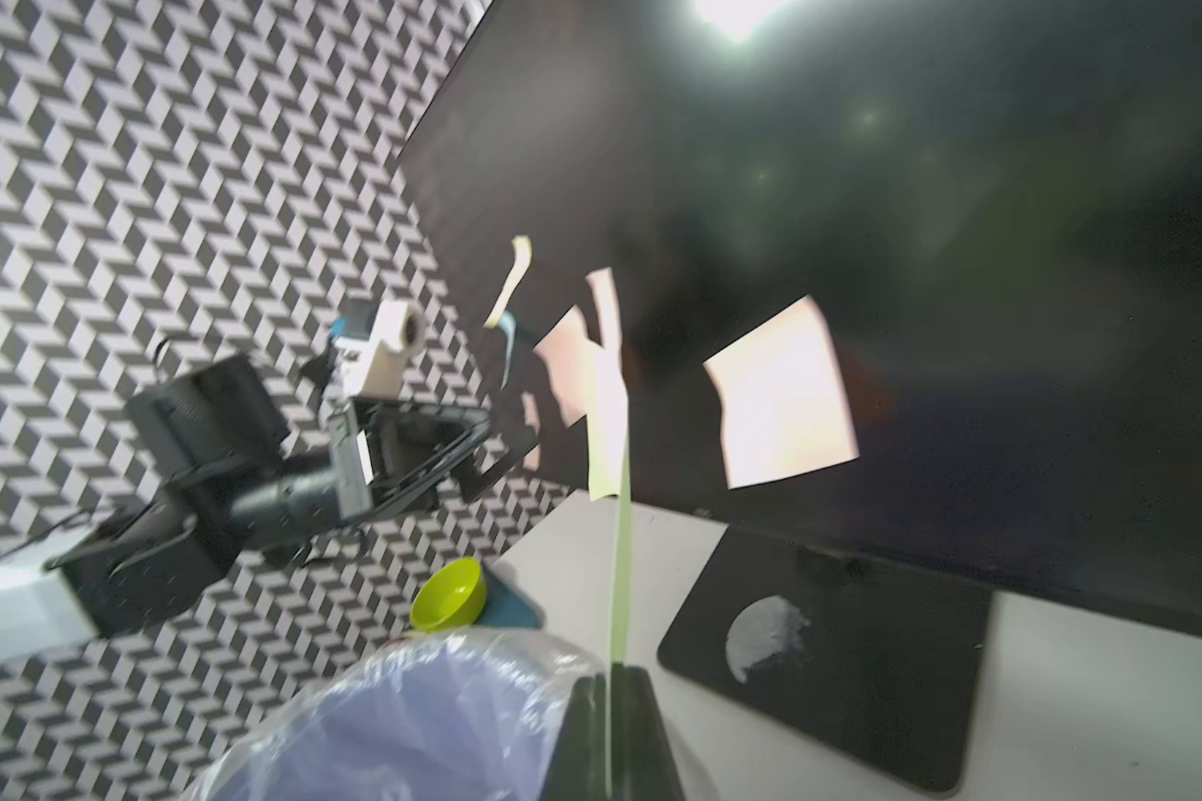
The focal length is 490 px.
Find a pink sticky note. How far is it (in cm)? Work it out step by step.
Pixel: (773, 358)
Edge pixels: (722, 405), (840, 376)
Apparent size = √((840 − 722)² + (405 − 376)²) = 122 px
True size ≈ 6.8 cm
Depth = focal length × true size / apparent size = 490 × 6.8 / 122 = 27.3 cm
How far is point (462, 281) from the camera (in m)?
0.48
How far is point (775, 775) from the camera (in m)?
0.36
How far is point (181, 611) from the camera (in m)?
0.32
